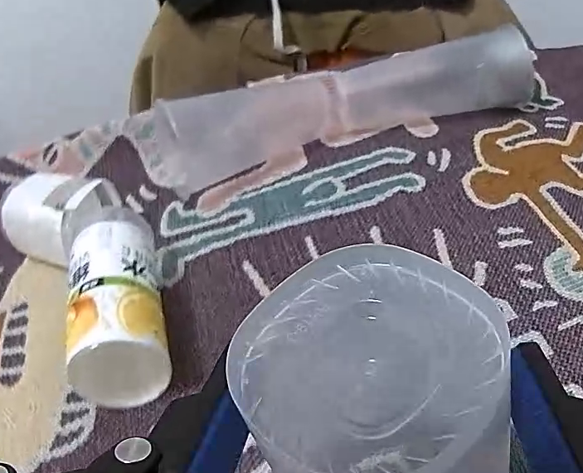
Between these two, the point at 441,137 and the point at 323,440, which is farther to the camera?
the point at 441,137

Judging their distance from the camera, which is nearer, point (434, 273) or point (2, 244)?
point (434, 273)

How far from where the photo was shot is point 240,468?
0.26 meters

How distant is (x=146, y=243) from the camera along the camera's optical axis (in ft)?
1.11

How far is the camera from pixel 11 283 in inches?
15.54

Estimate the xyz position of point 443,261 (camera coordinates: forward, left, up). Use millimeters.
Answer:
(343, -105, -18)

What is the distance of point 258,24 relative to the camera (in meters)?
0.68

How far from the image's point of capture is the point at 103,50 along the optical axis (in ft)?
5.28

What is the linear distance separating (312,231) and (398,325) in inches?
11.44

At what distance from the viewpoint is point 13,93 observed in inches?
62.97

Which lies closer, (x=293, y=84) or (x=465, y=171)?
(x=465, y=171)

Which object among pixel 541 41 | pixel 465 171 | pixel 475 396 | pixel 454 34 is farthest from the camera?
pixel 541 41

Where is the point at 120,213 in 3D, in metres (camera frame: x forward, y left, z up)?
(0.345, 0.120, 0.015)

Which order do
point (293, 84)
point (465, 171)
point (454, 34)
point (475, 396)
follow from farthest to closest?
1. point (454, 34)
2. point (293, 84)
3. point (465, 171)
4. point (475, 396)

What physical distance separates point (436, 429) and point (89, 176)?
1.538ft

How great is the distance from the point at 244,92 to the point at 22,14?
147.2cm

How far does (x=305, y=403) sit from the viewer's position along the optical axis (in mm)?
91

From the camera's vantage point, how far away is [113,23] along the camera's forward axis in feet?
5.12

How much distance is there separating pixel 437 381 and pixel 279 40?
0.66m

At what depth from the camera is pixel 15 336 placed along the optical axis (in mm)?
349

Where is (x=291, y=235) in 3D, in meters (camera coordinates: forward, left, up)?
(0.386, 0.000, 0.001)

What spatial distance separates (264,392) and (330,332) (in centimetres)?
1.8

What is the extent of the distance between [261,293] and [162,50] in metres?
0.46
